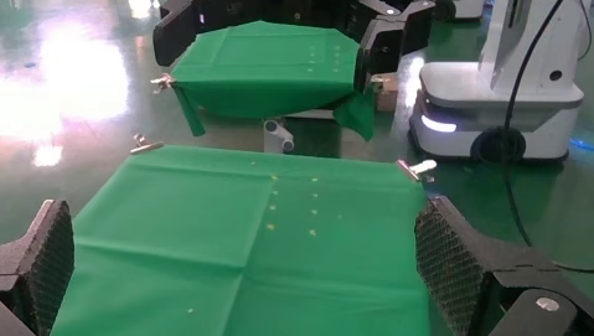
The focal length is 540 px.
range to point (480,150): 2571 millimetres
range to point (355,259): 901 millimetres
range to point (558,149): 2469 millimetres
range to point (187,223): 940 millimetres
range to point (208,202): 1003 millimetres
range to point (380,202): 1061 millimetres
